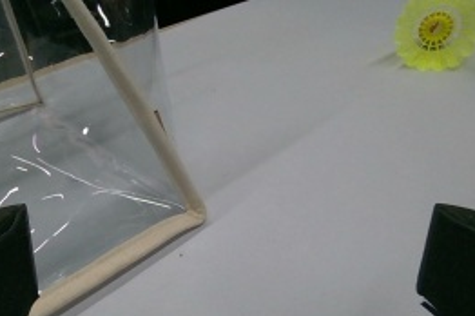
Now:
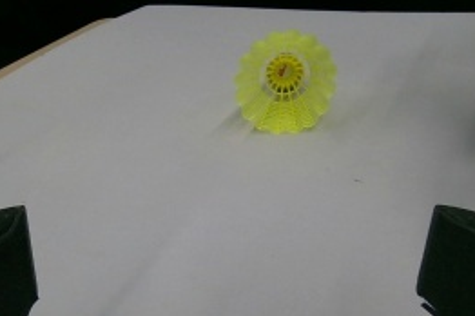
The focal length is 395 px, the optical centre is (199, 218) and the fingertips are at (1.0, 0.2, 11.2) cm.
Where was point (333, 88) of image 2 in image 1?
out of view
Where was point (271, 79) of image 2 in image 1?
[421, 33]
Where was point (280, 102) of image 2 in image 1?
[427, 51]
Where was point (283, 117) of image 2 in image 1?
[430, 59]
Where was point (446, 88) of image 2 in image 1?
out of view
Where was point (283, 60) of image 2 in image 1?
[437, 18]
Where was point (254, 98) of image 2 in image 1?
[408, 43]
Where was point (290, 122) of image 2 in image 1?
[436, 63]
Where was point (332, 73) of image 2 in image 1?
out of view
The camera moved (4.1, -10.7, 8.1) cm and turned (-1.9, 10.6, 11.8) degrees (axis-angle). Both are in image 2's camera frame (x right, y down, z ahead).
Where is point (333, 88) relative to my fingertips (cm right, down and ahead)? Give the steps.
Match in image 1: out of view, so can't triangulate
Estimated depth ~ 25.6 cm
Right of the camera = (x - centre x) * depth / focal length = (333 - 199) * 25.6 / 395 = 8.7 cm
Down from the camera = (y - centre y) * depth / focal length = (88 - 218) * 25.6 / 395 = -8.4 cm
From the fingertips = (right, down, depth) - fingertips = (8.7, -8.4, 25.6) - (1.0, 0.2, 11.2) = (7.7, -8.6, 14.4) cm
Between the fingers? no
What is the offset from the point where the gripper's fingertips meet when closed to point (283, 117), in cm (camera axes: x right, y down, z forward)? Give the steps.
Match in image 1: (430, 59)
Lens distortion: small
Without the rotation = (430, 59) rotated by (1.9, -10.6, -11.8) degrees = (309, 22)
Parallax in y = 22 - 117 = -95 px
Pixels from centre = 22 - 218 = -196 px
Depth = (focal length * move down - pixels from centre * move ahead) / parallax = (395 * (-10.7) - (-196) * 8.1) / (-95) = (-4226.5 - (-1587.6)) / (-95) = -2638.9 / (-95) = 27.8 cm
Right of the camera = (x - centre x) * depth / focal length = (283 - 199) * 27.8 / 395 = 5.9 cm
Down from the camera = (y - centre y) * depth / focal length = (117 - 218) * 27.8 / 395 = -7.1 cm
From the fingertips = (right, down, depth) - fingertips = (5.9, -7.1, 27.8) - (1.0, 0.2, 11.2) = (4.9, -7.3, 16.6) cm
Between the fingers? no
